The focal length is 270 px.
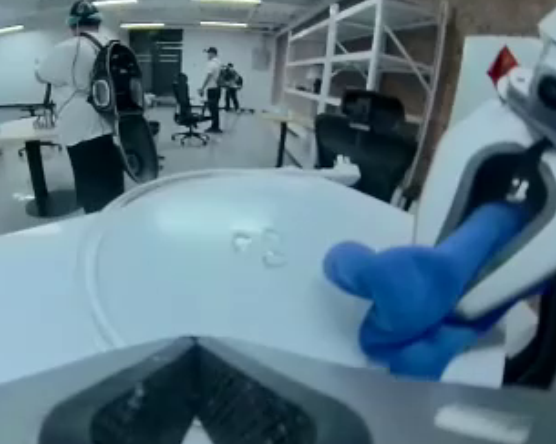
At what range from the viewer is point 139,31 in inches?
147.63

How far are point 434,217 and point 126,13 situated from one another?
5601 millimetres

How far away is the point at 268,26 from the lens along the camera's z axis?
441.2cm

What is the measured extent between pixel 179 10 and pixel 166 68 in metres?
1.09

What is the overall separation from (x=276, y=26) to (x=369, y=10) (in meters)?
3.23

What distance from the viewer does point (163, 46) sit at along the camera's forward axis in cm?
400.5

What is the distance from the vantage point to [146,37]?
383.6 cm

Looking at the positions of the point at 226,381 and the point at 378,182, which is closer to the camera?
the point at 226,381

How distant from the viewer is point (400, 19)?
6.657 ft

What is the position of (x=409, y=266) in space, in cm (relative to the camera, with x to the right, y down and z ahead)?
(5.4, 1.8, 11.4)

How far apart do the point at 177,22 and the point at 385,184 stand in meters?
4.71

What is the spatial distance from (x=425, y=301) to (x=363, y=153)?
122.8cm

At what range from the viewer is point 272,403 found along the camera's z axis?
0.07 meters

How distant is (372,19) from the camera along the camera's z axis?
2.20m

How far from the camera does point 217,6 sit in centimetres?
393.5

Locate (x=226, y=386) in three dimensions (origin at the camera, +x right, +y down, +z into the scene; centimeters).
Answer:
(-1.4, 5.7, 8.7)

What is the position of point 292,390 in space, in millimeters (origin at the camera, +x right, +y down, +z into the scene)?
(7, 48, 75)

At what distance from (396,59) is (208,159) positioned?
2432 millimetres

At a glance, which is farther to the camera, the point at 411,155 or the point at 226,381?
the point at 411,155

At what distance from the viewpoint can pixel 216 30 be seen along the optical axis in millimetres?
4164
